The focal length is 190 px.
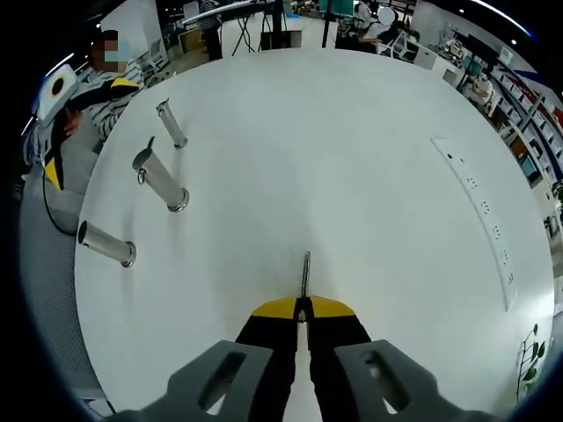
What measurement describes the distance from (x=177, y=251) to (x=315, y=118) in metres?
0.215

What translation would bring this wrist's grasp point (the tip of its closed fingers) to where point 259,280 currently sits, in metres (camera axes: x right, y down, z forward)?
(-0.029, -0.012, 0.007)

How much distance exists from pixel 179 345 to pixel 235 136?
0.222m

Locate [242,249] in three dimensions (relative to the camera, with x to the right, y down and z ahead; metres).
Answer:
(-0.040, 0.027, 0.143)

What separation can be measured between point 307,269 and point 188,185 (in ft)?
0.463

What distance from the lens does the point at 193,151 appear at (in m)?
0.188

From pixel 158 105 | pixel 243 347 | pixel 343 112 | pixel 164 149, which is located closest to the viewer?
pixel 243 347

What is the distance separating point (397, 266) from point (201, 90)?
0.397 m

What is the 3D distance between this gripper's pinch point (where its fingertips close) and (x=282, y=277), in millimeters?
21

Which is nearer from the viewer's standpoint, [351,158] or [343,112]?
[351,158]

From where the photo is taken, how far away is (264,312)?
3.50 inches

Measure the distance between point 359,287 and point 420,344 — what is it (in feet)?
0.294

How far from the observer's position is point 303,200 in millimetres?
162

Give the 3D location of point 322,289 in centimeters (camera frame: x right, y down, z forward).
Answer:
(2.2, 5.6, 13.1)

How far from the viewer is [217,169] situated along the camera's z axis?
176 mm

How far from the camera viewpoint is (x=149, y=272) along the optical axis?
128 mm

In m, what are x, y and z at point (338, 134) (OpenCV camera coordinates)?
(0.054, -0.095, 0.201)

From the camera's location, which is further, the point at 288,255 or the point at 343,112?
the point at 343,112

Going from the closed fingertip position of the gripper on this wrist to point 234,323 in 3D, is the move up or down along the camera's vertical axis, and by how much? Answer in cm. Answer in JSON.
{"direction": "down", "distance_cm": 2.0}

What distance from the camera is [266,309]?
9.2 cm

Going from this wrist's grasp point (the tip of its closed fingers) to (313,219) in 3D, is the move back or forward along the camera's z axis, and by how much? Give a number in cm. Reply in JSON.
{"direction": "forward", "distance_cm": 2.9}

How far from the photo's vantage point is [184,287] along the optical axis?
0.127 meters

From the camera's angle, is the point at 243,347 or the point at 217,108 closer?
the point at 243,347

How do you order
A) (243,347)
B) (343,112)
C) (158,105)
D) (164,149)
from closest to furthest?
1. (243,347)
2. (158,105)
3. (164,149)
4. (343,112)

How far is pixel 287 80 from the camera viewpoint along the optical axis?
10.39 inches

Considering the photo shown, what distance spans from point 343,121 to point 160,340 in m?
0.313

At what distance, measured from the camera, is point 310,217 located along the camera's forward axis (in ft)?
0.509
